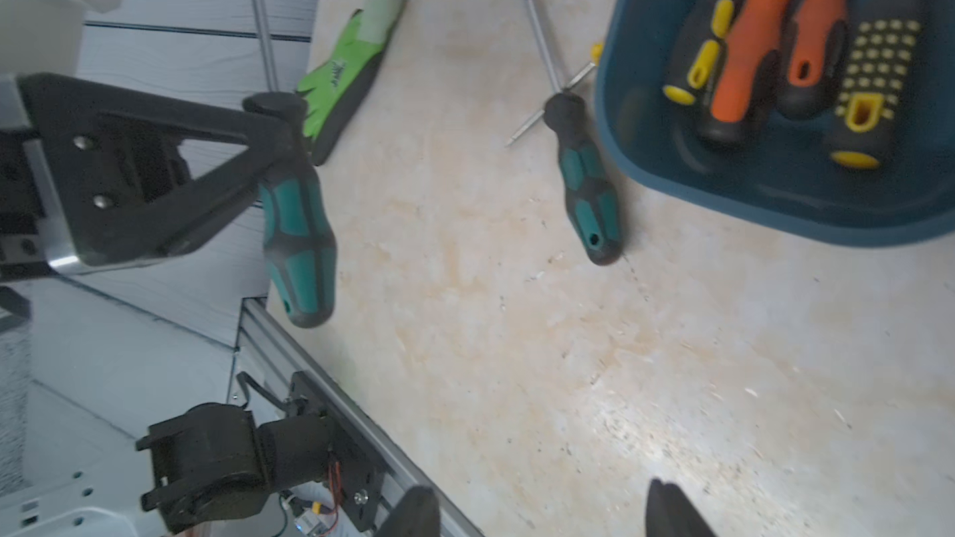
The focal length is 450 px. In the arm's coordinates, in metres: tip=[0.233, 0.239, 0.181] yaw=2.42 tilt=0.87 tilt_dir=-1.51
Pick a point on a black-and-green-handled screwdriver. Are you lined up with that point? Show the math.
Black-and-green-handled screwdriver: at (590, 192)
Going straight down, the gripper lands at: (766, 376)
Gap right in the image ~ -0.082 m
Gap up in the image ~ 0.092 m
Image right, in the arm's axes = (cos(yaw), sin(yaw)) = (cos(2.42), sin(2.42)) = (-0.751, 0.661)
Image up, in the arm's axes = (-sin(yaw), cos(yaw)) = (-0.661, -0.751)
Move = gap right * image right + gap up * image up = -0.082 * (-0.751, 0.661) + 0.092 * (-0.661, -0.751) = (0.001, -0.123) m
Target = tip + move = (0.233, 0.239) + (0.001, -0.123) = (0.234, 0.116) m
Distance to move = sqrt(0.001**2 + (-0.123)**2) = 0.123 m
Lined up (within 0.02 m)? 0.123 >= 0.02, so no
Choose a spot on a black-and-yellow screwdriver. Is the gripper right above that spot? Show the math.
Black-and-yellow screwdriver: at (697, 55)
Going straight down, the gripper lands at: (766, 376)
Gap right in the image ~ -0.017 m
Gap up in the image ~ 0.150 m
Image right, in the arm's axes = (cos(yaw), sin(yaw)) = (cos(2.42), sin(2.42)) = (-0.751, 0.661)
Image up, in the arm's axes = (-sin(yaw), cos(yaw)) = (-0.661, -0.751)
Move = gap right * image right + gap up * image up = -0.017 * (-0.751, 0.661) + 0.150 * (-0.661, -0.751) = (-0.086, -0.124) m
Target = tip + move = (0.233, 0.239) + (-0.086, -0.124) = (0.147, 0.115) m
Distance to move = sqrt((-0.086)**2 + (-0.124)**2) = 0.151 m
Lined up (within 0.02 m)? 0.151 >= 0.02, so no
